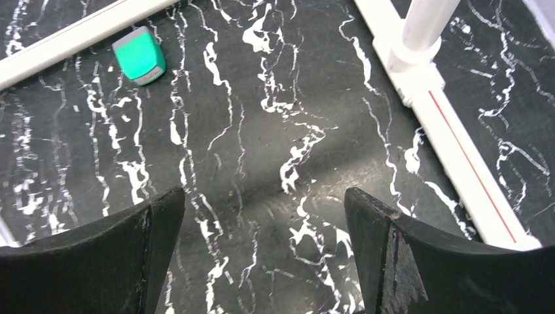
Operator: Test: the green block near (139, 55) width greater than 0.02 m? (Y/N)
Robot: Y
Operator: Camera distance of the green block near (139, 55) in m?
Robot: 0.290
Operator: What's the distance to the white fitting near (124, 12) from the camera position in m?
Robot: 0.309
